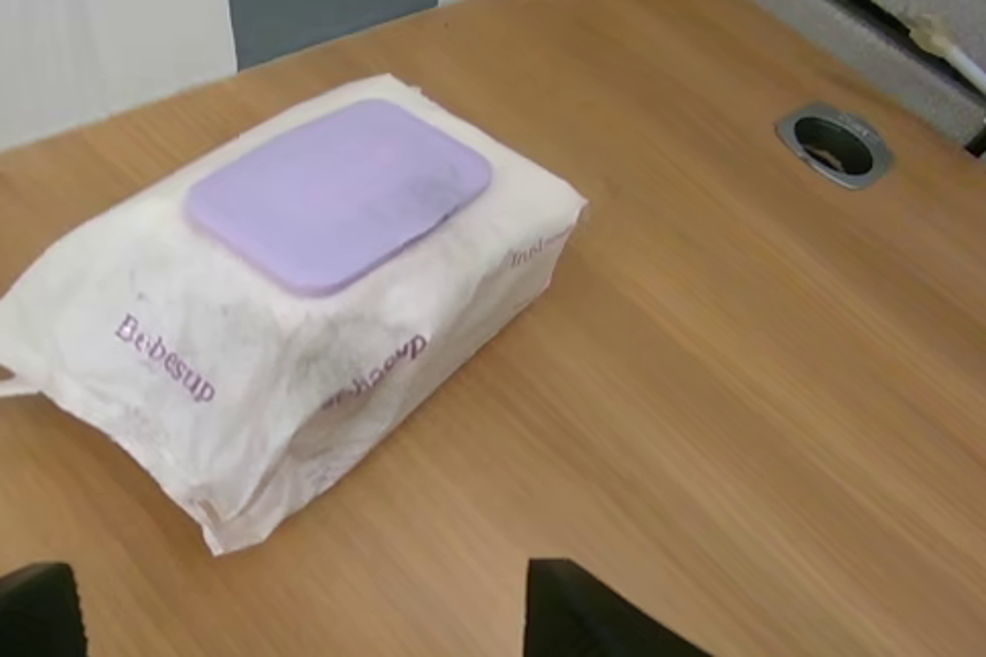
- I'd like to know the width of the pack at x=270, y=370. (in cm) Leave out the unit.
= 12.2
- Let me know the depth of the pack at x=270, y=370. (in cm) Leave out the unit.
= 25.0
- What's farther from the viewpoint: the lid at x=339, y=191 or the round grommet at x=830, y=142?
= round grommet
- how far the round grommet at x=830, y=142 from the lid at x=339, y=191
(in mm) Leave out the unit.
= 398
